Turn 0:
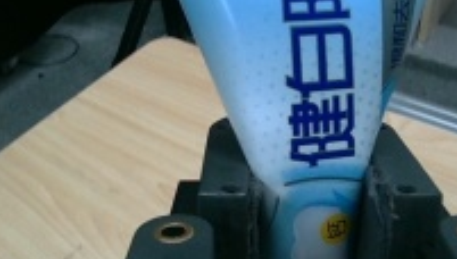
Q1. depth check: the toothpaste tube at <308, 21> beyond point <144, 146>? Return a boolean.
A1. False

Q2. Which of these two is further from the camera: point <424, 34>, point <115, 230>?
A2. Point <424, 34>.

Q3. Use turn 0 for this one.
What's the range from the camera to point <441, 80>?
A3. Approx. 1.37 m.

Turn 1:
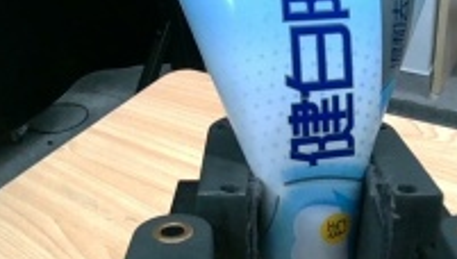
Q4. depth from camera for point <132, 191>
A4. Approx. 0.40 m.

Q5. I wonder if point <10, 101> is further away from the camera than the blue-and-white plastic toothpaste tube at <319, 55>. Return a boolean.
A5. True

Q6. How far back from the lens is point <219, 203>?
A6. Approx. 0.08 m.

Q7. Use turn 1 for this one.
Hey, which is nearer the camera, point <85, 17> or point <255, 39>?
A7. Point <255, 39>.

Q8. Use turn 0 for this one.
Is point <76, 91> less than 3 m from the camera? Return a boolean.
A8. True

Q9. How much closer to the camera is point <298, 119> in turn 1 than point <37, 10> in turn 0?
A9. 1.47 m.

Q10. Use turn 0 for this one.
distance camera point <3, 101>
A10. Approx. 1.59 m.

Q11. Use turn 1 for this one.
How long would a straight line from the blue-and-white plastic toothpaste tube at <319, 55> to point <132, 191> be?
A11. Approx. 0.34 m.

